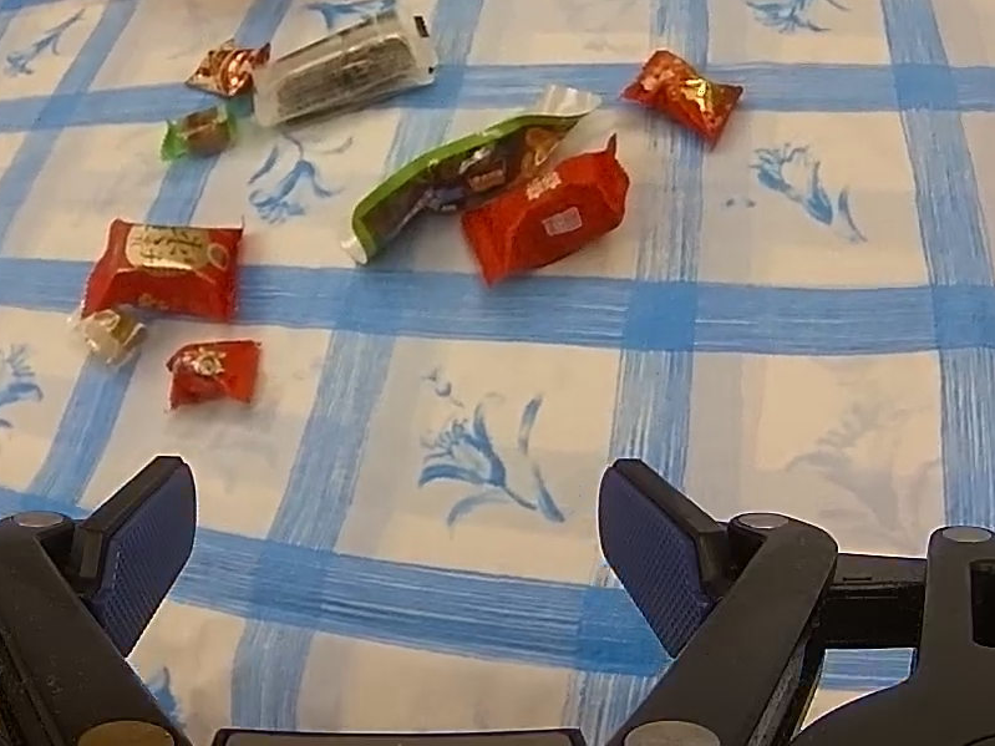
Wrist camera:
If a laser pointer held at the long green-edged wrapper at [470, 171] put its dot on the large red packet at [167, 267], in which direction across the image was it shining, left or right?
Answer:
Left
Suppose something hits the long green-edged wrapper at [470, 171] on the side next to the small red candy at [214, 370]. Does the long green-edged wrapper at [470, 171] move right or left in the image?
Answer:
Right
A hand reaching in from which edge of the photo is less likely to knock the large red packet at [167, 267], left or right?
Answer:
Right
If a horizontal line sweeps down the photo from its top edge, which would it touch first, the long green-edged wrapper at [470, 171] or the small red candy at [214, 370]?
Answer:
The long green-edged wrapper
